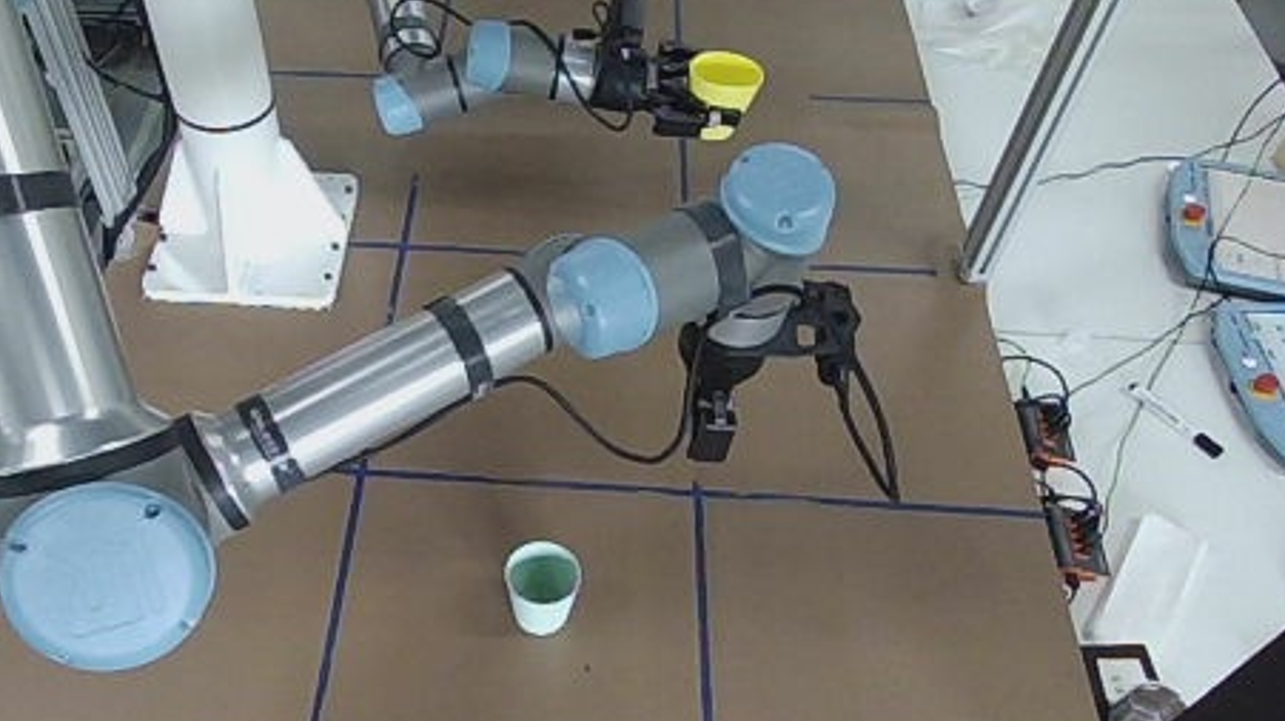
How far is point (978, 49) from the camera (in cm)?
192.3
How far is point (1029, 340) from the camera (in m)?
1.523
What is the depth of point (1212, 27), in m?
2.000
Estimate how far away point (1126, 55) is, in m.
1.949
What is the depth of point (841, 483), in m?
1.248
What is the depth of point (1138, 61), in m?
1.941
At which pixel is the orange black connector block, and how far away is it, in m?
(1072, 505), 1.295 m
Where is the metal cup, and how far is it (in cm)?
(1143, 708), 109.8 cm
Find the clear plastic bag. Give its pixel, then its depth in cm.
(970, 12), 196.0 cm
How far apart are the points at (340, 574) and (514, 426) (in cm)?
28.9
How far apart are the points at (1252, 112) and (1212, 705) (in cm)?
141.4
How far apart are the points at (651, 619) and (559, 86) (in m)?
0.626
